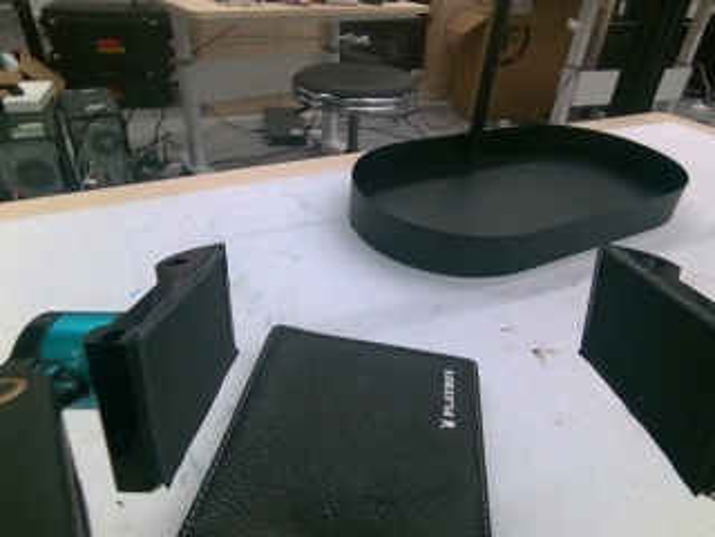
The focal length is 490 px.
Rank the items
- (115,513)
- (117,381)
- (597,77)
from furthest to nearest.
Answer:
(597,77) → (115,513) → (117,381)

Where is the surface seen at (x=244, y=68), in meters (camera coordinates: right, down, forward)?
(-0.407, -0.724, 1.758)

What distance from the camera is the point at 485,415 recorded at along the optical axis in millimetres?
215

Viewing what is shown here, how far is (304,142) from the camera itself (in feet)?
7.22

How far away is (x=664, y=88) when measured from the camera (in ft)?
7.44

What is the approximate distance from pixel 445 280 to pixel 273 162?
1.82 metres

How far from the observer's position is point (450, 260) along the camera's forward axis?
0.974ft

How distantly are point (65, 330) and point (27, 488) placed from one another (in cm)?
3.6

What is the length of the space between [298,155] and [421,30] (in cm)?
136.4

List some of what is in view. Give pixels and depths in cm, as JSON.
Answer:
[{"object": "black oval tray", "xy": [517, 195], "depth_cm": 40.4}, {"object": "black leather wallet", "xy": [340, 441], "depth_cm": 18.1}]

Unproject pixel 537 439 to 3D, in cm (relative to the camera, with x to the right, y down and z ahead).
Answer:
(7.7, 7.3, 20.6)

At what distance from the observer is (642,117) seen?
25.68 inches

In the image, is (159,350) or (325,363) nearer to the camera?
(159,350)

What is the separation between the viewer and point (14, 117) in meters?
1.26

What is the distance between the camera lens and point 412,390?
205 mm

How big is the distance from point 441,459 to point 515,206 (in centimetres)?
26.1

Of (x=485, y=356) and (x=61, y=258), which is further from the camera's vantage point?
(x=61, y=258)

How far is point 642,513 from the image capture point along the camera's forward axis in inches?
7.10
